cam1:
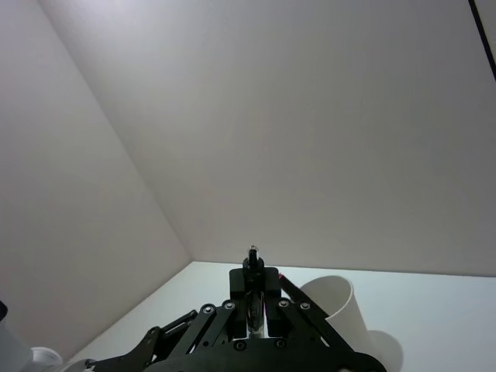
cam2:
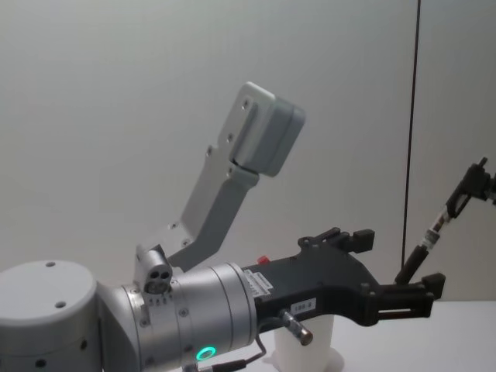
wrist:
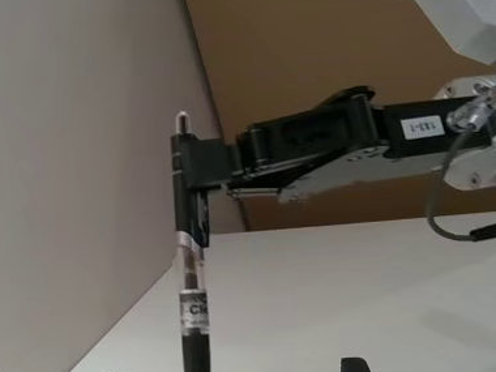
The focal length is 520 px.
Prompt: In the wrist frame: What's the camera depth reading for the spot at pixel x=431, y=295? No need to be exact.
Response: 586 millimetres

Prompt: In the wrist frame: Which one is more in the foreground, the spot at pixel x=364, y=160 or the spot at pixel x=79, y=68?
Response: the spot at pixel x=364, y=160

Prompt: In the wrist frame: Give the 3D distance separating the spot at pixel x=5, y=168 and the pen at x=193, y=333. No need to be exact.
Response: 412 millimetres

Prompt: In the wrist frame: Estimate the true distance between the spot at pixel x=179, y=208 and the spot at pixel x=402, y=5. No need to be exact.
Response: 627 millimetres

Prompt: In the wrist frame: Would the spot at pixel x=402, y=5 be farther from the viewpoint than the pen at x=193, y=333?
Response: yes

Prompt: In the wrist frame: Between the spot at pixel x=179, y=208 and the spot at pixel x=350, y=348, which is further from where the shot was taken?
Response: the spot at pixel x=350, y=348

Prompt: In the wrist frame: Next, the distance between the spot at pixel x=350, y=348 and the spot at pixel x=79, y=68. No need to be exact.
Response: 466 millimetres

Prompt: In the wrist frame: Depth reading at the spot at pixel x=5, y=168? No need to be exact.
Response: 531 millimetres

